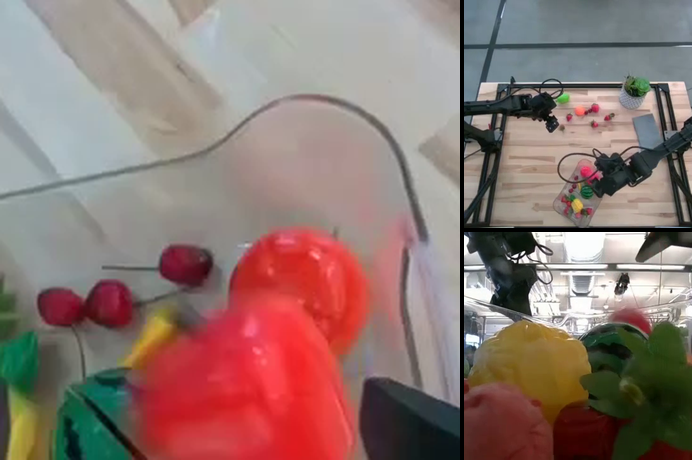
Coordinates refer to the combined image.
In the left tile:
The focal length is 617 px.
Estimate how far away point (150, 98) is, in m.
0.317
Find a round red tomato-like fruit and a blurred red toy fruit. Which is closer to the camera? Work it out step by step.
Round red tomato-like fruit: at (306, 285), depth ≈ 22.9 cm
Blurred red toy fruit: at (240, 400), depth ≈ 19.1 cm
Depths: 19.1 < 22.9
Closer to the camera: blurred red toy fruit
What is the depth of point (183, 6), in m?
0.322
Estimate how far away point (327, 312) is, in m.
0.227
